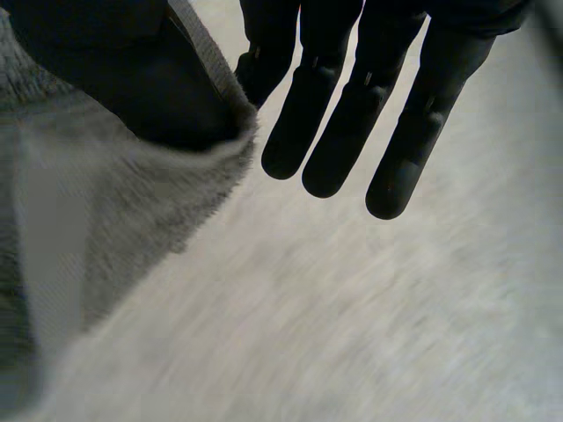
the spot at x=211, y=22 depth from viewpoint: 58.1 centimeters.
